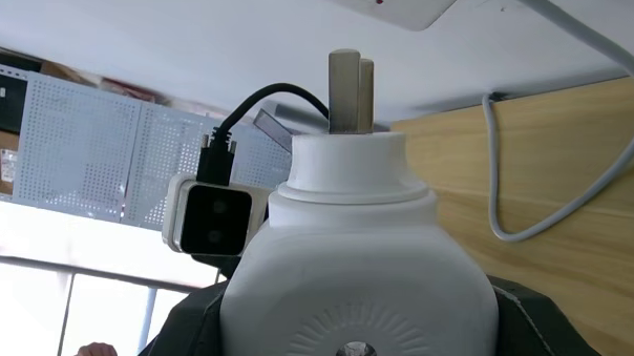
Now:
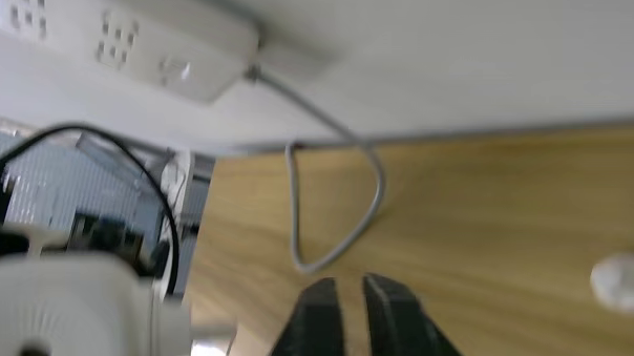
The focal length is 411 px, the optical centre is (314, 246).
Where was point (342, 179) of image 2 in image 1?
[565, 126]
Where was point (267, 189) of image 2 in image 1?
[454, 149]
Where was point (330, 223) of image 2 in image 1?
[545, 182]
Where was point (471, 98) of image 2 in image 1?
out of view
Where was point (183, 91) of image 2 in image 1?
[397, 17]
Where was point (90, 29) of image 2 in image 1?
out of view
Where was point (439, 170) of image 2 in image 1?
out of view
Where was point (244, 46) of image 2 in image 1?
out of view
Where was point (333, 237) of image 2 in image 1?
[549, 199]
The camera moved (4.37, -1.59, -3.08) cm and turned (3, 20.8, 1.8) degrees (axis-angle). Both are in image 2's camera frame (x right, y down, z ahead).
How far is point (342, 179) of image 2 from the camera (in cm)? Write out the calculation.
Same point in image 1: (565, 126)
Lens distortion: too large to triangulate
Depth by eye ≈ 42.4 cm
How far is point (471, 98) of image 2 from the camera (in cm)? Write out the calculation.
Same point in image 1: out of view, so can't triangulate
Depth by eye ≈ 26.4 cm
